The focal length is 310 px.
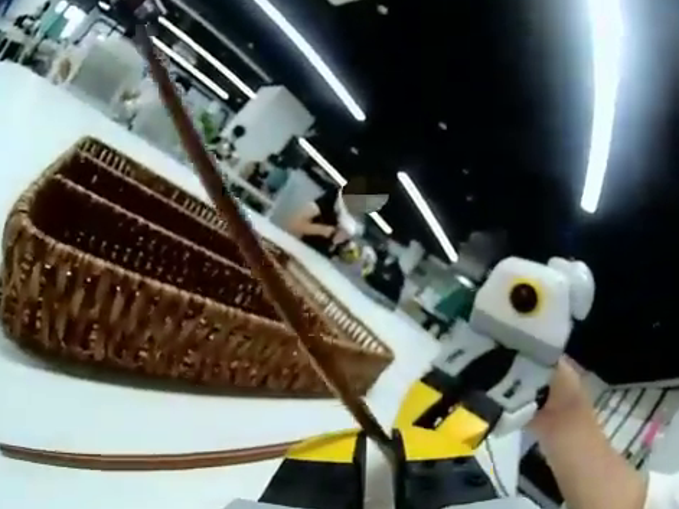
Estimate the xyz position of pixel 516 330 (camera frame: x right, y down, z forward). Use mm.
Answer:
(125, 51, 184)

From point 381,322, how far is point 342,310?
0.497 metres

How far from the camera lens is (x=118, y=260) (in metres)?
0.167

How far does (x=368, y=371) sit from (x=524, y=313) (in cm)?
15.6

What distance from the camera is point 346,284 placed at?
109.2cm

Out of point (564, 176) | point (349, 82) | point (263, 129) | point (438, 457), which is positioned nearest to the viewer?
point (438, 457)

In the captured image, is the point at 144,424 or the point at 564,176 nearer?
the point at 144,424

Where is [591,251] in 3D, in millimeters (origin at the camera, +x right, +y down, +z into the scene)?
(2843, -158, 2606)

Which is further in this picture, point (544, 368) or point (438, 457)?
point (544, 368)

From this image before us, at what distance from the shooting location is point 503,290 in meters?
0.192

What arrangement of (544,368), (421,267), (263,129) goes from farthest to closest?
(421,267), (263,129), (544,368)

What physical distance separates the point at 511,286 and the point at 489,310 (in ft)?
0.084

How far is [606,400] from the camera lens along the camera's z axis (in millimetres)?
2971

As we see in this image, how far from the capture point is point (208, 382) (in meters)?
0.152

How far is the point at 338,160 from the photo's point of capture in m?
4.446

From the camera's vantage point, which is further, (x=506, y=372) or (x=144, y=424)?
(x=506, y=372)

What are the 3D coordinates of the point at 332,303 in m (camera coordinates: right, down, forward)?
(-0.009, 0.062, 0.385)

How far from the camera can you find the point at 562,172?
88.10 inches

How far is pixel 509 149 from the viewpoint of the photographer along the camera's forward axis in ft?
8.465

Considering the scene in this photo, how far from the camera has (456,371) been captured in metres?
0.178

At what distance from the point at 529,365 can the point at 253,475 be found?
0.191 metres

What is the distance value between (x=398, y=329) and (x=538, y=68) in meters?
2.184

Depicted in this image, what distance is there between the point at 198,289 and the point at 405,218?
4.365 metres
